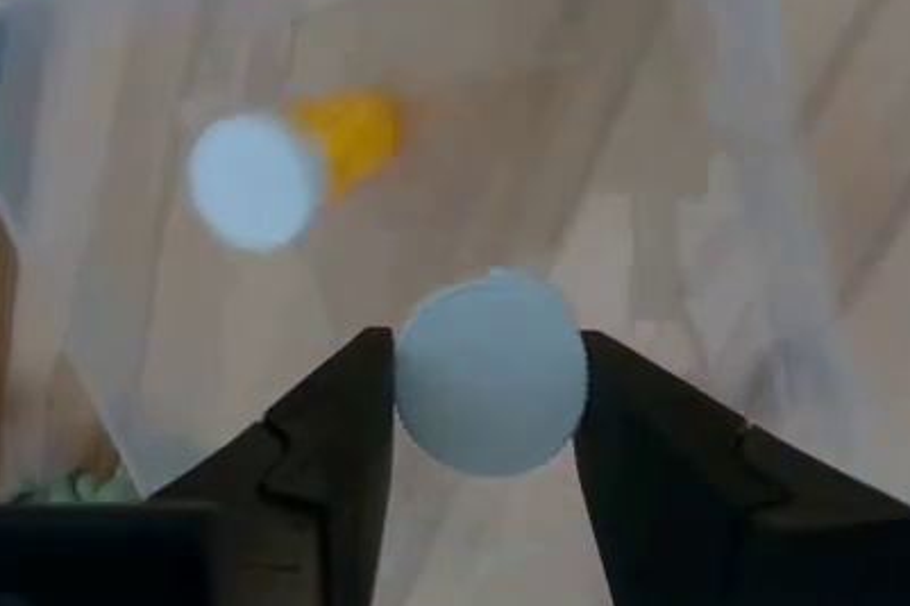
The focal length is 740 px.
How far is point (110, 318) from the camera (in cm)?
24.0
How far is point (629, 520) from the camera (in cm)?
8.1
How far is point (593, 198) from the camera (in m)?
0.19
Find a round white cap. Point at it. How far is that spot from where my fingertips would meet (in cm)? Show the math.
Where the fingertips would meet: pixel (490, 373), depth ≈ 11.0 cm
Round white cap: pixel (491, 373), depth ≈ 9.2 cm
Forward = object depth − fingertip depth = 9.2 − 11.0 = -1.8 cm
Right of the fingertips ≈ -0.2 cm
Down from the fingertips ≈ -0.3 cm
Total distance = √(forward² + right² + down²) = √((-1.8)² + (-0.2)² + (-0.3)²) = 1.8 cm
